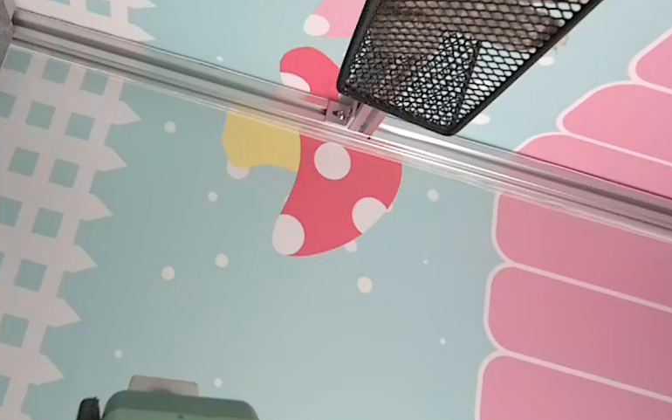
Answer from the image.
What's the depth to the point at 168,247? Maybe 66.6 centimeters.
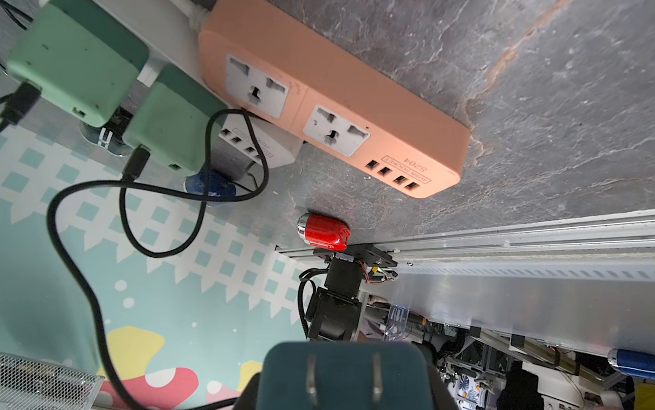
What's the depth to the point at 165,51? Maybe 18.3 centimeters.
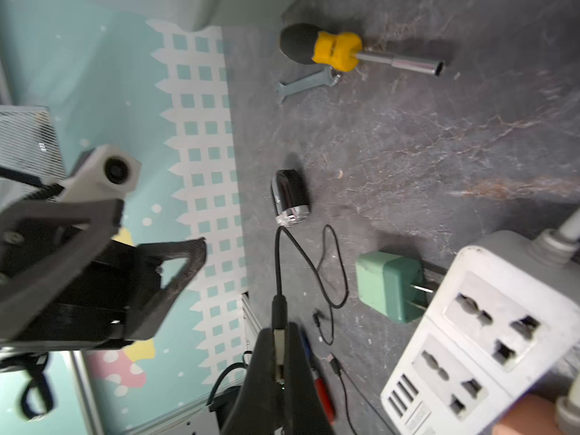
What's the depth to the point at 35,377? Maybe 15.9 centimeters.
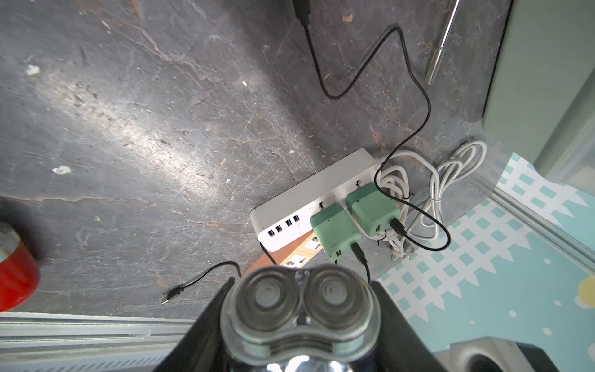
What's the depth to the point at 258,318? Maybe 6.7 centimeters.
